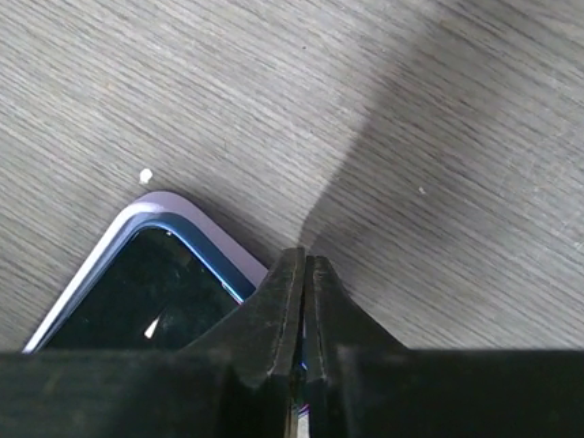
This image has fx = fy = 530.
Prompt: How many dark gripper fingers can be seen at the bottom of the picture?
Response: Two fingers

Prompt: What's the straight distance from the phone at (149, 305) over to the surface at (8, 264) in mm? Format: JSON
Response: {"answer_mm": 67}

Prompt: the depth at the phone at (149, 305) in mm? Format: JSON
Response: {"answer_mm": 163}

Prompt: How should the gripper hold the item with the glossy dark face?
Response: Gently, by its side edges

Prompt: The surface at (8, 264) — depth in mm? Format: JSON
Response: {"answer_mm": 195}

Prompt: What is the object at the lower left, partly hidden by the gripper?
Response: It looks like a phone with a dark screen and a pale lilac-blue edge.

